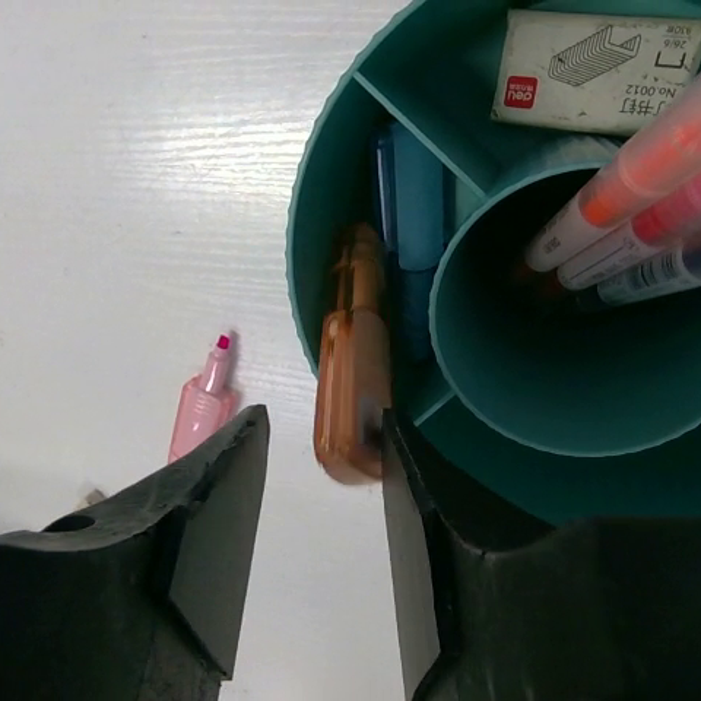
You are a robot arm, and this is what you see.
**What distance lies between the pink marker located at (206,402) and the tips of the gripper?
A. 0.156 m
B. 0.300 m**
A. 0.156 m

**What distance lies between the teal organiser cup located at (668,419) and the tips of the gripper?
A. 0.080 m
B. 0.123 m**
A. 0.080 m

